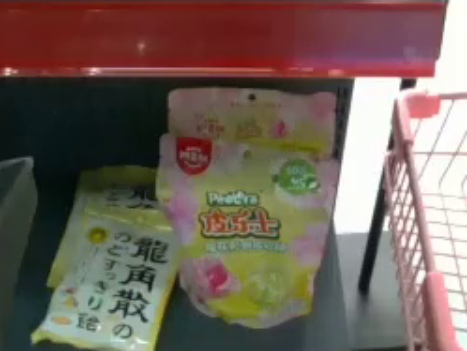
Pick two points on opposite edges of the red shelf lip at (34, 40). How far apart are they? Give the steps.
True span: about 3.9 cm
Edges: (34, 0), (34, 74)
Span in pixels = 74 - 0 = 74 px
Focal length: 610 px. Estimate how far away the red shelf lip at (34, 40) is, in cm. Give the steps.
Depth = focal length * true span / span in pixels = 610 * 3.9 / 74 = 32.1 cm
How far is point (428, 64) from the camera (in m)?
0.335
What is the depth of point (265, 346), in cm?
65.5
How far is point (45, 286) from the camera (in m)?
0.708
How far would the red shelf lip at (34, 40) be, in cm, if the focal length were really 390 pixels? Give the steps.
Depth = focal length * true span / span in pixels = 390 * 3.9 / 74 = 20.6 cm
